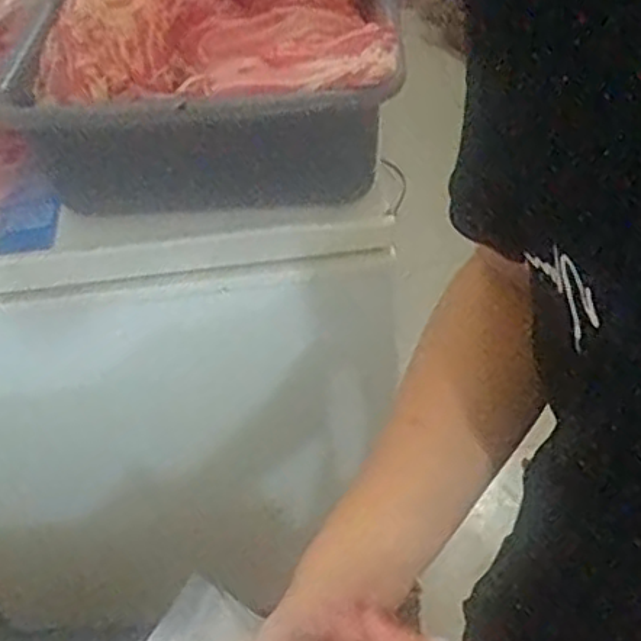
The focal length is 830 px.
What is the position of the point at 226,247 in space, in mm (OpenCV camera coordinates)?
(-91, -71, 798)

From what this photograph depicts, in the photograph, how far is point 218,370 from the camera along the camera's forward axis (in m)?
0.946

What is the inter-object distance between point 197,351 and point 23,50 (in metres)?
0.355

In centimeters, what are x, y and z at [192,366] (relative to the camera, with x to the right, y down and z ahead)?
(-14.4, 5.1, 93.3)

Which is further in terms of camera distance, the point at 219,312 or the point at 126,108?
the point at 219,312

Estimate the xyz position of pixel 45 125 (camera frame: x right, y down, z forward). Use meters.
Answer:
(-0.241, -0.171, 0.716)

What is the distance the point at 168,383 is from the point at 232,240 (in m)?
0.236

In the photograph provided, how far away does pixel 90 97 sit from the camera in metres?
0.734

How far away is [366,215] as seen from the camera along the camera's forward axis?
2.629 ft

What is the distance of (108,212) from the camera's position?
0.799 m

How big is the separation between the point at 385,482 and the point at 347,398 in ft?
1.401

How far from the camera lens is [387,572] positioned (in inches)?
18.84

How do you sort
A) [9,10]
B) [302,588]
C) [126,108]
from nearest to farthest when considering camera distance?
[302,588] < [126,108] < [9,10]

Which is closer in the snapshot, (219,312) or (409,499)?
(409,499)

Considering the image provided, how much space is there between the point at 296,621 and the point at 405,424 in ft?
0.429

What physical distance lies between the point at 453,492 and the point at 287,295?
0.368 meters

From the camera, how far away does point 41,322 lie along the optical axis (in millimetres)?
836

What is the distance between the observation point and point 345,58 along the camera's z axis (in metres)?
0.707

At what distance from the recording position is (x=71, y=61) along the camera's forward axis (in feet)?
2.433

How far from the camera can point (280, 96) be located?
0.692m

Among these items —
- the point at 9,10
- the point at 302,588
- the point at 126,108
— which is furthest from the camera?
the point at 9,10

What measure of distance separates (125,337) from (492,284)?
47.7 centimetres

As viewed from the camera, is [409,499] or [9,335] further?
[9,335]
